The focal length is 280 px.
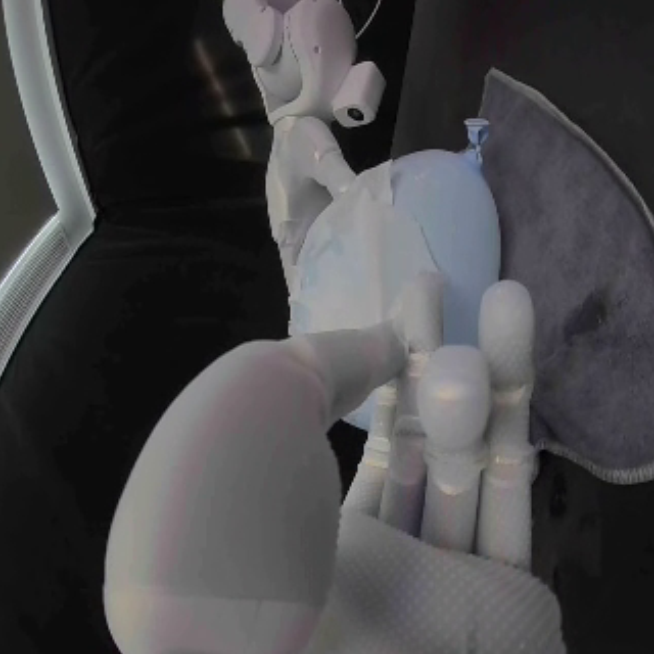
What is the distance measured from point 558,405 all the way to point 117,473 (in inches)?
38.81

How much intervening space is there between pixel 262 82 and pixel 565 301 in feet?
1.065

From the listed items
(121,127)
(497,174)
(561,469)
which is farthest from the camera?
(121,127)

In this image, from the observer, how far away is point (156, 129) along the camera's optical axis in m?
1.075

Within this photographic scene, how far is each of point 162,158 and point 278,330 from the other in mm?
963

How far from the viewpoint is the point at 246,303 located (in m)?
1.002

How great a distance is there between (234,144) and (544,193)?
1.282 meters

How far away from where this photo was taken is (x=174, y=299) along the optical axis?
1003 mm

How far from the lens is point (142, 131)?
3.514 ft

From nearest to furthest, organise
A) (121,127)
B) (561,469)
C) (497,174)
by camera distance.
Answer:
(561,469) < (497,174) < (121,127)

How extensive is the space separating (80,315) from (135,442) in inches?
25.29

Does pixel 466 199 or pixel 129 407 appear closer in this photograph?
pixel 466 199

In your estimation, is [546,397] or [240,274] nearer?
[546,397]

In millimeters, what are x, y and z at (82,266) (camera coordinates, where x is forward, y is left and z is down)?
(1103, 1250, -308)

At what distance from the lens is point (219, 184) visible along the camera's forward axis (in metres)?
1.246

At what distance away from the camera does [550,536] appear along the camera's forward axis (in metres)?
0.114

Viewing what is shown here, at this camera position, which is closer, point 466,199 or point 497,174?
point 466,199

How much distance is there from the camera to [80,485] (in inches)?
23.56

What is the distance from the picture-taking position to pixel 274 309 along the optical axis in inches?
38.93

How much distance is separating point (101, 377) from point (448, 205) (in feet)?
3.684

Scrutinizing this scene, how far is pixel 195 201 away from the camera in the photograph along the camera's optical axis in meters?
1.288

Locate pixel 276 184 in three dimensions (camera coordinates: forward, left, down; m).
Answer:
(0.273, 0.050, -0.118)

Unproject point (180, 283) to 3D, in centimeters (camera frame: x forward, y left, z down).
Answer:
(104.6, 59.3, -16.1)
